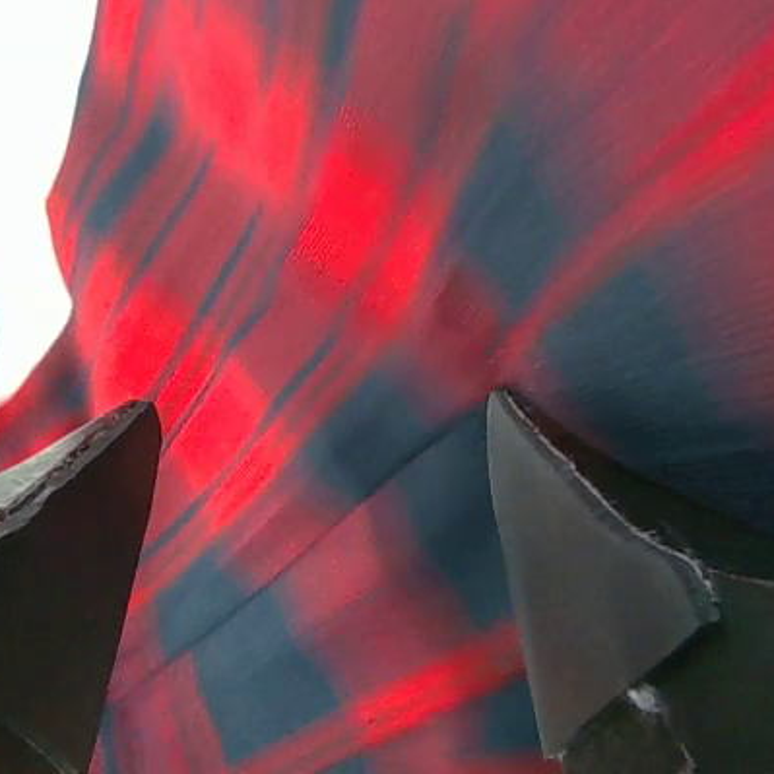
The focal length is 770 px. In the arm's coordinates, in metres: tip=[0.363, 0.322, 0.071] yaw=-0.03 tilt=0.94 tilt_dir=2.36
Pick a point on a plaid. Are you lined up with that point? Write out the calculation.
Plaid: at (584, 125)
Spot straight below the gripper: (407, 378)
Gap right in the picture ≈ 0.037 m
Gap up in the picture ≈ 0.055 m
Picture right, in the arm's axes = (cos(yaw), sin(yaw)) = (cos(-0.03), sin(-0.03)) = (1.000, -0.030)
Picture up, in the arm's axes = (-sin(yaw), cos(yaw)) = (0.030, 1.000)
Move = gap right × picture right + gap up × picture up = 0.037 × (1.000, -0.030) + 0.055 × (0.030, 1.000) = (0.039, 0.054) m
Target = tip + move = (0.363, 0.322) + (0.039, 0.054) = (0.402, 0.376) m
Distance to move = √(0.039² + 0.054²) = 0.067 m
Lined up (within 0.02 m)? 0.067 ≥ 0.02, so no
